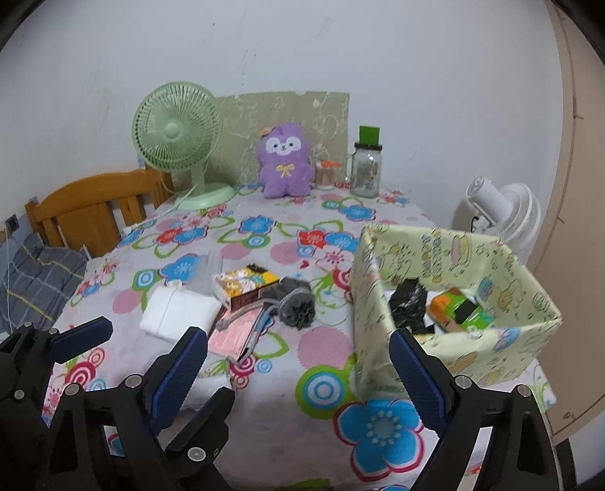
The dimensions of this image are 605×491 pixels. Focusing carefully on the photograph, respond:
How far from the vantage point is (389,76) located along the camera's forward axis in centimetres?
56.8

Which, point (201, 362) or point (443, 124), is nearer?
point (201, 362)

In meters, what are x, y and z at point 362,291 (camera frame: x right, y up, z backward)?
(0.055, -0.042, -0.214)

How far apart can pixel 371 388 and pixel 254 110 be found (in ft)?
2.336

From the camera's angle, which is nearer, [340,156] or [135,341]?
[135,341]

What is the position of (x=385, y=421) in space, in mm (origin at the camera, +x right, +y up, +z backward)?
(74, -151, -162)

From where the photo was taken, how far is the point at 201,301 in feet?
0.850

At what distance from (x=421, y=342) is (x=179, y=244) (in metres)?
0.437

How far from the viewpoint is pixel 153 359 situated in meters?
0.213

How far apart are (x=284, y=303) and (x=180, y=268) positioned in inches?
8.26

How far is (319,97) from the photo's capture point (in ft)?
2.007

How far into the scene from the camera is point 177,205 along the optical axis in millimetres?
578

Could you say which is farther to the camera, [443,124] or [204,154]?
[443,124]

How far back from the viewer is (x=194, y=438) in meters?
0.067

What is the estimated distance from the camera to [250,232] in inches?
18.06

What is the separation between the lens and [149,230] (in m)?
0.487

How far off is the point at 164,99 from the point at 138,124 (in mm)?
85
